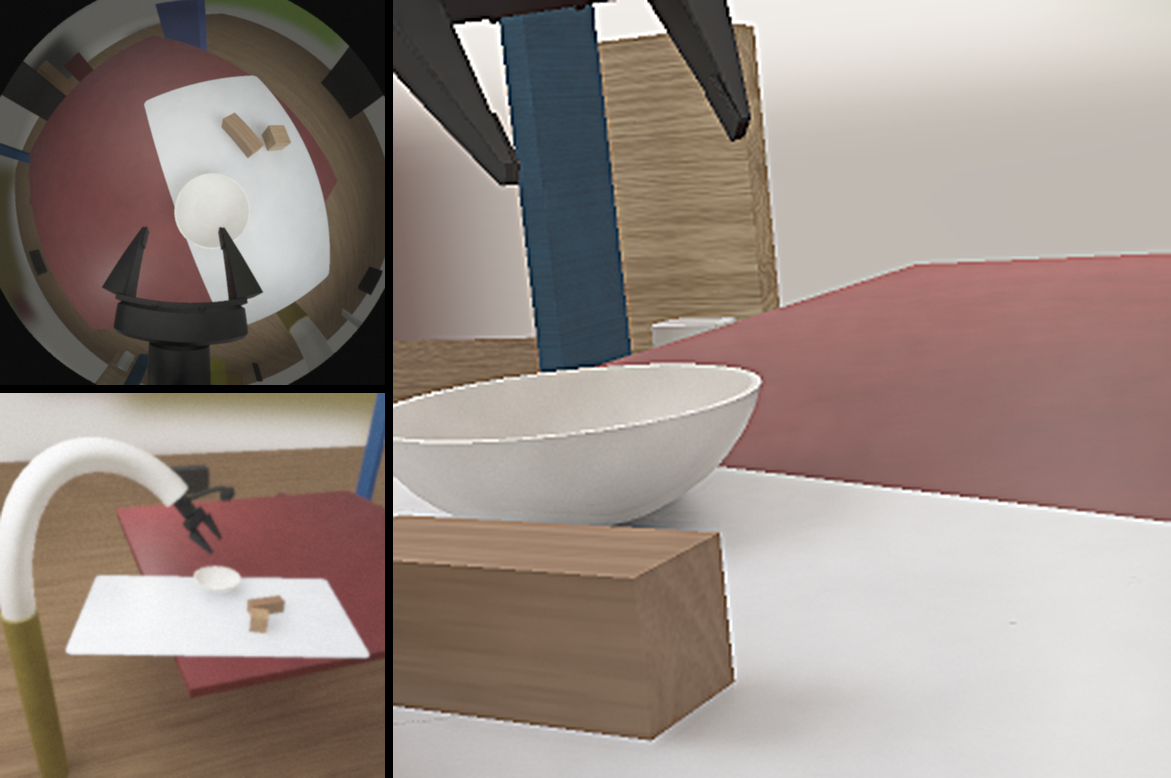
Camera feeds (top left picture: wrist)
> Looking at the image, how far left or right of the fingertips is the cube located at column 276, row 137?
1: 18.1 cm left
2: 18.1 cm right
2
> what's the side-to-side gap from the fingers to the block located at column 241, row 134
1: 10.9 cm right
2: 10.9 cm left
1
> How far does the arm still need to advance before the fingertips are even with the block located at column 241, row 134?
1: 11.1 cm
2: 16.1 cm
3: 5.2 cm
4: 7.6 cm
2
> What's the depth of the cube located at column 276, row 137 in this frame?
1: 89.2 cm
2: 44.1 cm
3: 21.8 cm
4: 180.5 cm
3
